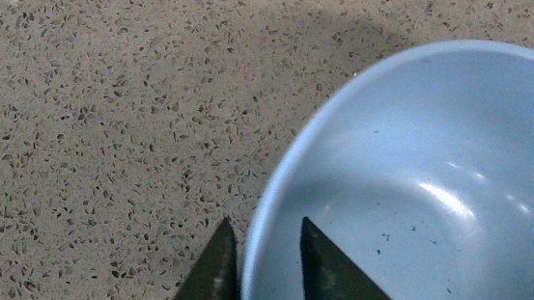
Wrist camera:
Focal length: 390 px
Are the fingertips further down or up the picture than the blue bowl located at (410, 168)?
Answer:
down
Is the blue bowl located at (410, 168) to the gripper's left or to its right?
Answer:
right
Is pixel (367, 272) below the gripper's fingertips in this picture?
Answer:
yes
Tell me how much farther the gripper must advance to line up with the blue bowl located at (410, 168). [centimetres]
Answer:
3.6 cm
